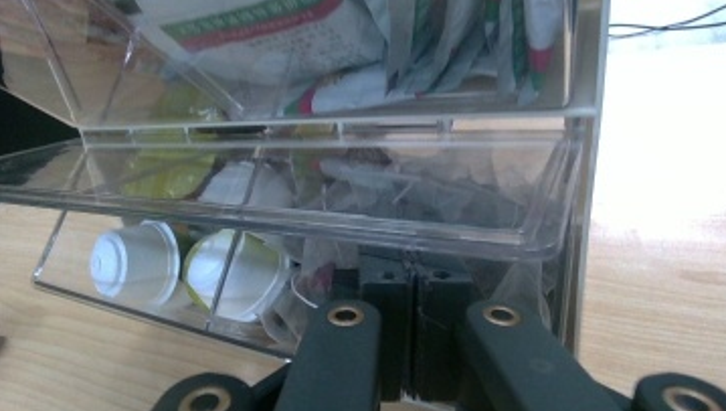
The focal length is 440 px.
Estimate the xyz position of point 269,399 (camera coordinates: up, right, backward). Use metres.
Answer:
(-0.028, -0.013, -0.062)

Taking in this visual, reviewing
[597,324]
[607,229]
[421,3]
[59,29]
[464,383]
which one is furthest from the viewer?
[607,229]

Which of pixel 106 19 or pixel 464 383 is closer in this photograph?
pixel 464 383

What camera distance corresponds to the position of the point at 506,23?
12.5 centimetres

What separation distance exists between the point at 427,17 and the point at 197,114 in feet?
0.37

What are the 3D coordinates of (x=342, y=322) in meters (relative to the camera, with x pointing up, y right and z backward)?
(-0.019, -0.003, -0.069)

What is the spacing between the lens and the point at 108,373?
0.27 meters

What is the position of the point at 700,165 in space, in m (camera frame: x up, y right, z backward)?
(0.025, 0.213, -0.277)

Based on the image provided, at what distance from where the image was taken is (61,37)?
0.16 metres

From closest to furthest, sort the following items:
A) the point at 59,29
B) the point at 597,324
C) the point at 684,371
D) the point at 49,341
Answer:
the point at 59,29, the point at 684,371, the point at 597,324, the point at 49,341

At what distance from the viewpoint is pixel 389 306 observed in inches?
3.15

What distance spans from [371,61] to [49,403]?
0.946ft

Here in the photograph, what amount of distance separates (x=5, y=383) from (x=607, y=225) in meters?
0.40

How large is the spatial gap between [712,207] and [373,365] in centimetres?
27.6

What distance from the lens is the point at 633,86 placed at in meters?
0.36

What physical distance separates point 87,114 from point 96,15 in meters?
0.10

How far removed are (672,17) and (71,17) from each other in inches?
89.25

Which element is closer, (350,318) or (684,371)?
(350,318)

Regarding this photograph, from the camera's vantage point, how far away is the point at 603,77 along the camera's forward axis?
0.13 m

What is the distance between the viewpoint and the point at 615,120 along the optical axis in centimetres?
33.4

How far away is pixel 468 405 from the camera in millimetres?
72

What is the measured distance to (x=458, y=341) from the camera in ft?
0.24
